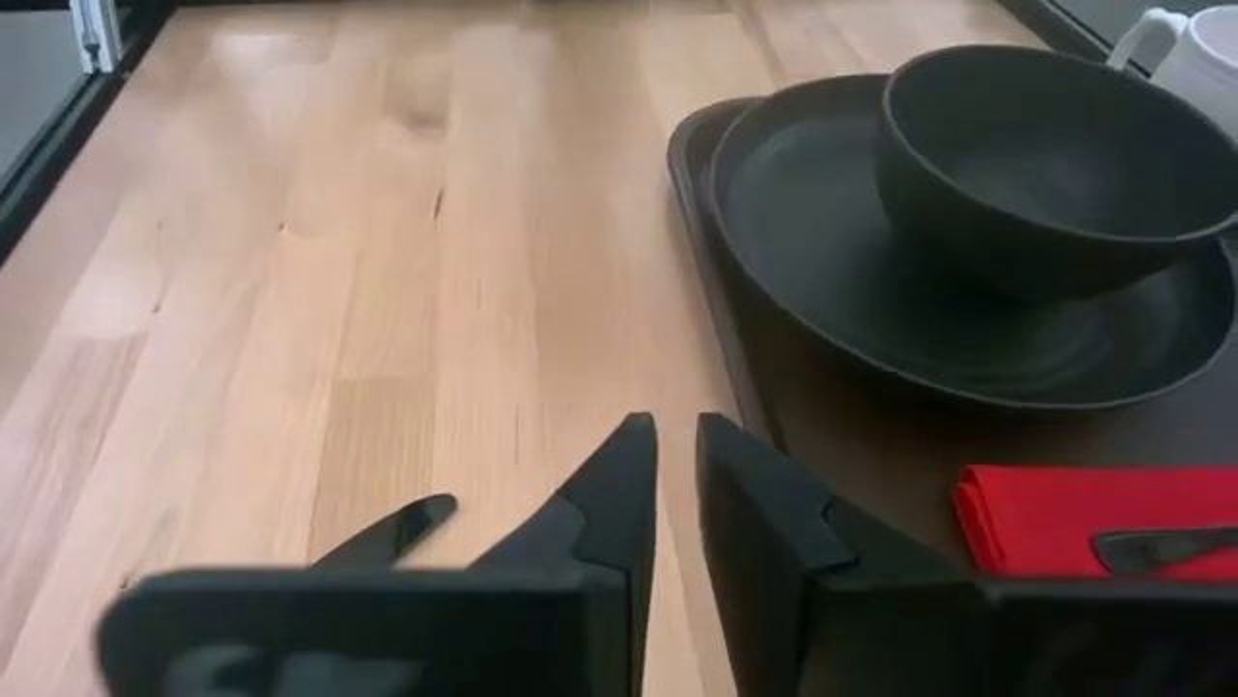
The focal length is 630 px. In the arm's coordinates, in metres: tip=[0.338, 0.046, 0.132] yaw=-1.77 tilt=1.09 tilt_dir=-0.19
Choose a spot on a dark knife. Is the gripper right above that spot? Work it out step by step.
Dark knife: at (1136, 552)
Spot straight below the gripper: (657, 674)
Gap right in the image ~ 0.177 m
Gap up in the image ~ 0.037 m
Image right, in the arm's axes = (cos(yaw), sin(yaw)) = (cos(-1.77), sin(-1.77)) = (-0.198, -0.980)
Image up, in the arm's axes = (-sin(yaw), cos(yaw)) = (0.980, -0.198)
Move = gap right * image right + gap up * image up = 0.177 * (-0.198, -0.980) + 0.037 * (0.980, -0.198) = (0.001, -0.181) m
New position = tip + move = (0.338, 0.046) + (0.001, -0.181) = (0.339, -0.135) m
Distance to move = sqrt(0.001**2 + (-0.181)**2) = 0.181 m
Lined up (within 0.02 m)? 0.181 >= 0.02, so no
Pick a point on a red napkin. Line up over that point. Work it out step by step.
Red napkin: at (1033, 512)
Spot straight below the gripper: (657, 674)
Gap right in the image ~ 0.144 m
Gap up in the image ~ 0.051 m
Image right, in the arm's axes = (cos(yaw), sin(yaw)) = (cos(-1.77), sin(-1.77)) = (-0.198, -0.980)
Image up, in the arm's axes = (-sin(yaw), cos(yaw)) = (0.980, -0.198)
Move = gap right * image right + gap up * image up = 0.144 * (-0.198, -0.980) + 0.051 * (0.980, -0.198) = (0.021, -0.151) m
New position = tip + move = (0.338, 0.046) + (0.021, -0.151) = (0.359, -0.105) m
Distance to move = sqrt(0.021**2 + (-0.151)**2) = 0.152 m
Lined up before moving (within 0.02 m)? 0.152 >= 0.02, so no
